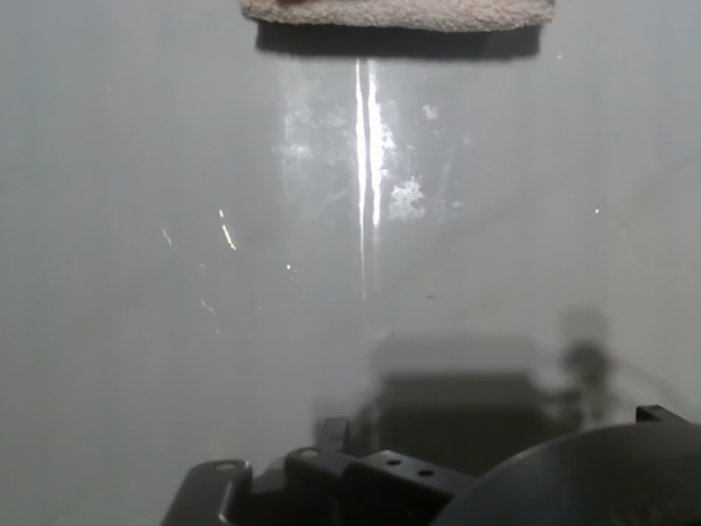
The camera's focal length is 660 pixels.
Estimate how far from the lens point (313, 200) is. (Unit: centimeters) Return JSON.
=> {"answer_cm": 42.9}
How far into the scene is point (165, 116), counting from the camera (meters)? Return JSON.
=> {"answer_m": 0.430}
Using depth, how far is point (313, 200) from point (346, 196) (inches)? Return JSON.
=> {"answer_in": 0.9}
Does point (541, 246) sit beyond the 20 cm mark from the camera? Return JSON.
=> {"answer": true}
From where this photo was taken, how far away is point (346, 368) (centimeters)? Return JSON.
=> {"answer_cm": 43.2}
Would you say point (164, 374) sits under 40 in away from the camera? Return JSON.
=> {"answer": true}
